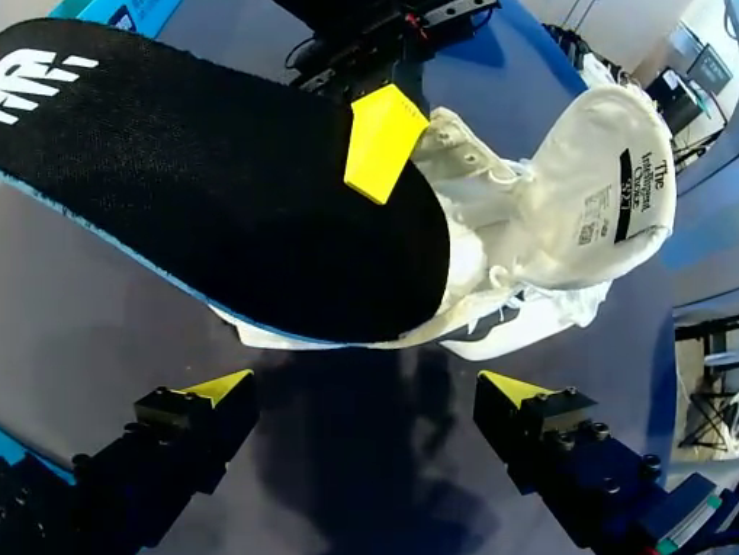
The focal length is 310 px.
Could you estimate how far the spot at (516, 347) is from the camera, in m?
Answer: 0.187 m.
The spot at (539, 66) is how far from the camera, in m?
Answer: 0.298 m.
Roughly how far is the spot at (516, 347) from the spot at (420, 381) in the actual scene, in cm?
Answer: 6.9 cm.
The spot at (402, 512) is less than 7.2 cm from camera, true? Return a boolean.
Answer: False
